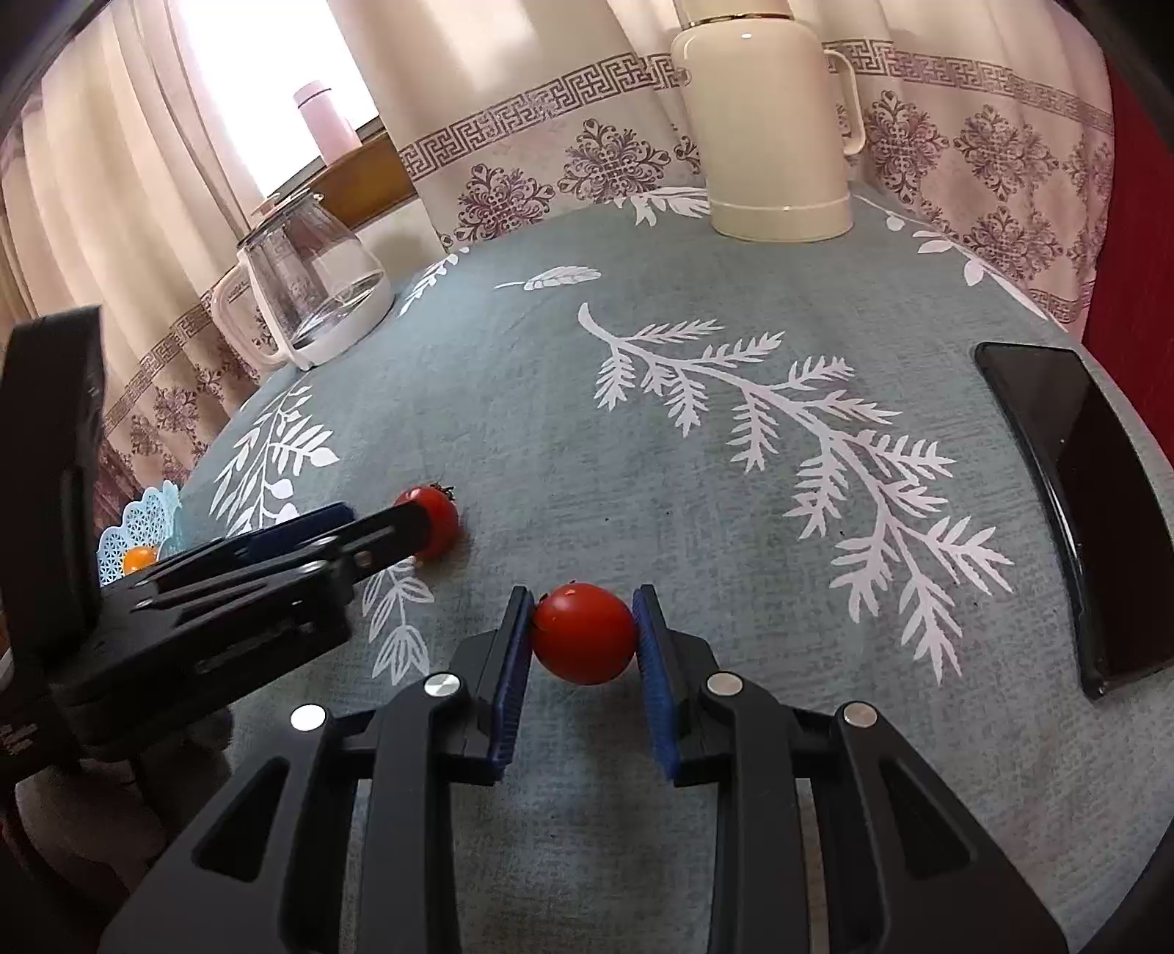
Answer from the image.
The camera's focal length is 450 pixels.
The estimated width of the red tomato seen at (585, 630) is 28 mm.
